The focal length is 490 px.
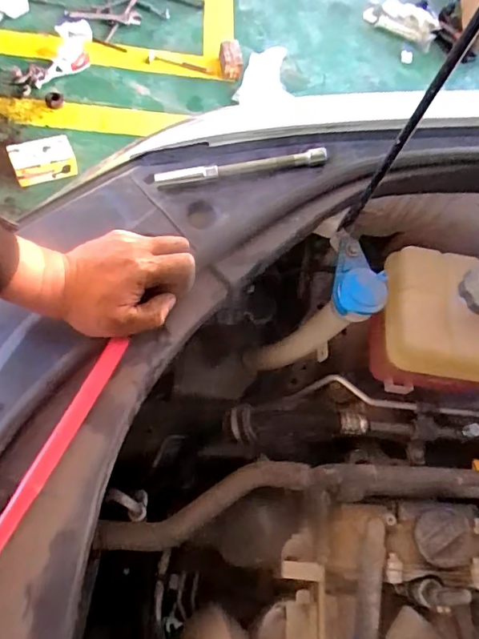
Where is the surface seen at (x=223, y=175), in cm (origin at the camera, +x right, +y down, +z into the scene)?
(-1.7, -14.9, 50.4)

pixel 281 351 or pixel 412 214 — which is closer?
pixel 412 214

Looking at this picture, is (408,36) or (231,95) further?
(408,36)

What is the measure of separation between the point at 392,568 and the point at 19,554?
13.74 inches

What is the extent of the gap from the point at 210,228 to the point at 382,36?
2161 mm

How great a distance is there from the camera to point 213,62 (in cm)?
170.0

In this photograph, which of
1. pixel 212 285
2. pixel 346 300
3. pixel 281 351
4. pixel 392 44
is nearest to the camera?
pixel 212 285

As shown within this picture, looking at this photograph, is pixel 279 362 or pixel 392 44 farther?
pixel 392 44

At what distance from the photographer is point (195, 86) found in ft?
5.55

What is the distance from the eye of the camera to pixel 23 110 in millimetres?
1522

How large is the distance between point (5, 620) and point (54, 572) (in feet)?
0.13

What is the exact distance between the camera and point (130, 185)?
1.694 ft

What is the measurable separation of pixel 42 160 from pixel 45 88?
0.29 meters

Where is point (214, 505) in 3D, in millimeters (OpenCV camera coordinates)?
(-27, 200, 523)

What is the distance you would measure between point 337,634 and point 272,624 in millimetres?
115

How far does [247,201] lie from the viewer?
499 millimetres

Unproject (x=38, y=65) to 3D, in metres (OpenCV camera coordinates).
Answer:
(-0.640, -0.808, 1.548)

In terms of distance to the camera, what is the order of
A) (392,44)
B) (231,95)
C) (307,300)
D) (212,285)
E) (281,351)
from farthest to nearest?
1. (392,44)
2. (231,95)
3. (307,300)
4. (281,351)
5. (212,285)

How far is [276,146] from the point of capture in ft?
1.72

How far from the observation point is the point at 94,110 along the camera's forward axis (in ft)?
5.05

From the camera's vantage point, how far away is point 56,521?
36.7 cm

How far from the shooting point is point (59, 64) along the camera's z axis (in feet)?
5.01

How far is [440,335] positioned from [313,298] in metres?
0.28
